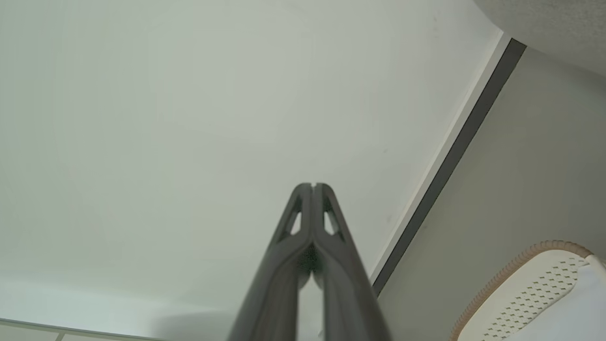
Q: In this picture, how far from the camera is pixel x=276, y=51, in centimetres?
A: It's roughly 63.7cm from the lens.
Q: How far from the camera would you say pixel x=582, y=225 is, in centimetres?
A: The camera is 47.0cm from pixel x=582, y=225.
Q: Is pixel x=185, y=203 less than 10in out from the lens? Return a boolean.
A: false
